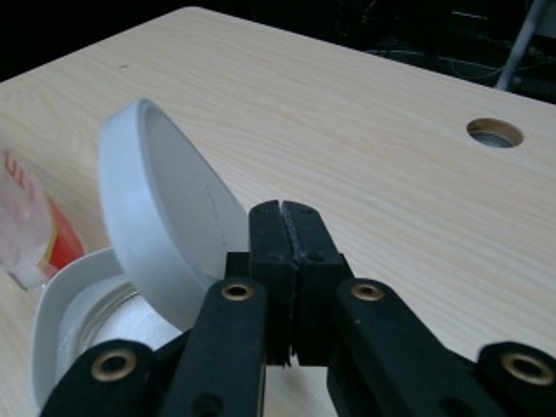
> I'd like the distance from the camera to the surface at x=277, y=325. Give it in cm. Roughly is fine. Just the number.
8
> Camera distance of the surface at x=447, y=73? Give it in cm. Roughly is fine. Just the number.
164
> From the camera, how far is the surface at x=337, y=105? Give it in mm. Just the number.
424
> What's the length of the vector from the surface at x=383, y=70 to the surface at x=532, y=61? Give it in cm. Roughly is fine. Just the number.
150
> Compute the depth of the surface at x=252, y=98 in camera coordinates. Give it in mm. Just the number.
438
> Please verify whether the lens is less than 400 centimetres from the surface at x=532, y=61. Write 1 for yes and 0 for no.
1
